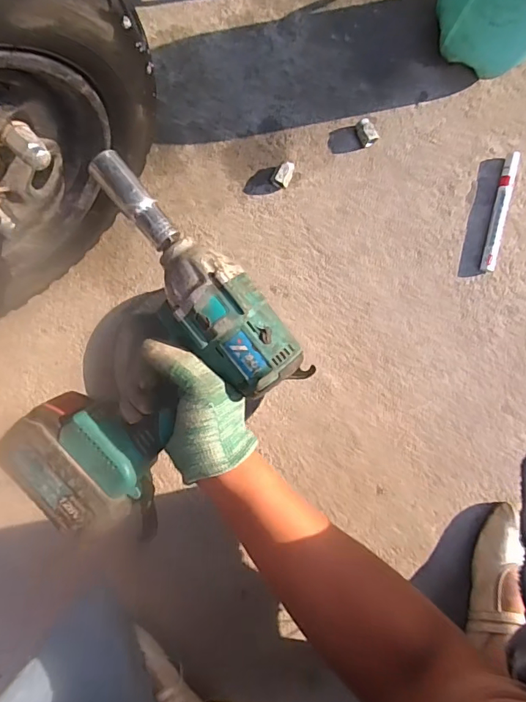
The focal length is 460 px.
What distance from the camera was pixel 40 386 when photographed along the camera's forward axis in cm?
54.7

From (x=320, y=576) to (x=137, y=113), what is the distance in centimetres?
38.6

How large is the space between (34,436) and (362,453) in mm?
365

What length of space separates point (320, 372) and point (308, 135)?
28.4 centimetres

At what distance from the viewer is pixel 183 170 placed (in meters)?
0.545

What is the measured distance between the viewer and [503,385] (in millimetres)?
564

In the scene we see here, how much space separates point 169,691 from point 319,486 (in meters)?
0.276

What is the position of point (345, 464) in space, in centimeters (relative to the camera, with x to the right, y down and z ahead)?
(10.2, 13.9, 55.9)

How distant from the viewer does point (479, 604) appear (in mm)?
534

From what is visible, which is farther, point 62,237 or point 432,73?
point 432,73

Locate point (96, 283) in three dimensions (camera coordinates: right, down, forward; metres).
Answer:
(-0.199, -0.081, 0.547)

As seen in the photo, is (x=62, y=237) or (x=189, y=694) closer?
(x=62, y=237)

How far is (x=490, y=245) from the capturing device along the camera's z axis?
54.3 cm

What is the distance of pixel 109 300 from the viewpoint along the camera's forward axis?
21.58 inches

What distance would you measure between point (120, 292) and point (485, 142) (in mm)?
475

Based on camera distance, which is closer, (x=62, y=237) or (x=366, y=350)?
(x=62, y=237)

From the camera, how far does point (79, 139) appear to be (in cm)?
38.6

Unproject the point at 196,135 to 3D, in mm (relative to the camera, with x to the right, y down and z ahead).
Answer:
(-78, -255, 541)

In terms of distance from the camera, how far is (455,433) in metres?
0.566

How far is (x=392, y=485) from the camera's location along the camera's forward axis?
0.562 meters

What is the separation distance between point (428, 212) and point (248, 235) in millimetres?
220
